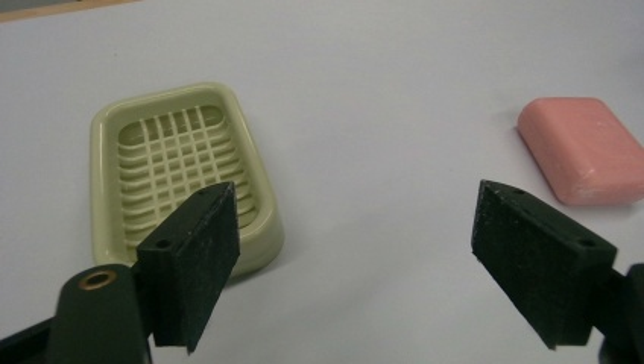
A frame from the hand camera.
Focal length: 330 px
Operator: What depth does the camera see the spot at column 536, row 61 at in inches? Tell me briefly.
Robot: Somewhere near 11.6 inches.
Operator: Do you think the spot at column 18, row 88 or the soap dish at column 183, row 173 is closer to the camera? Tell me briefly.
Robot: The soap dish at column 183, row 173 is closer.
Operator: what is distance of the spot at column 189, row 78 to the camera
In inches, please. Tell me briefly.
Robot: Depth: 10.6 inches.
